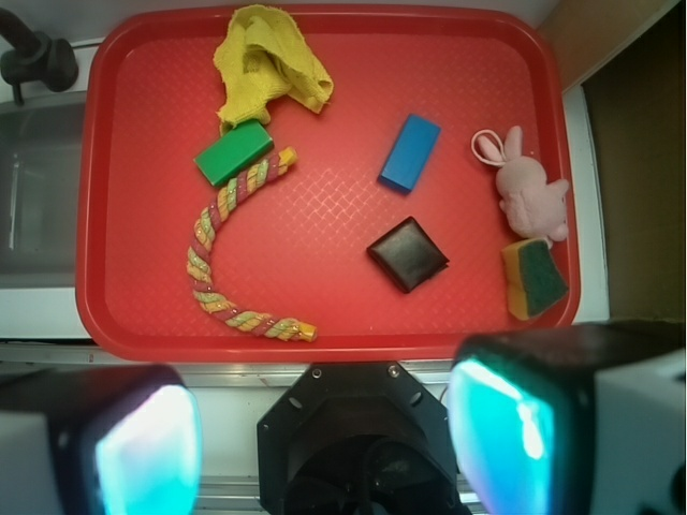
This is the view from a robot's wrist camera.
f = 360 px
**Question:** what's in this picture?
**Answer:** A gripper camera looks down at a red tray holding a yellow cloth, a green block, a blue block, a braided rope, a flat black square item, a pink plush rabbit and a sponge.

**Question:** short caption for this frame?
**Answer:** Assorted items on a red tray

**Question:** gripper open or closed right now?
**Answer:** Open

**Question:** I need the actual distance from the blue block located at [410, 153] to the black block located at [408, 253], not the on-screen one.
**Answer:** 0.081 m.

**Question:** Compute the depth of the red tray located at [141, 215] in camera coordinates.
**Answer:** 0.283 m.

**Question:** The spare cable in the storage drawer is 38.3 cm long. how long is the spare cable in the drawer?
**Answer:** The spare cable is 38.3 cm long.

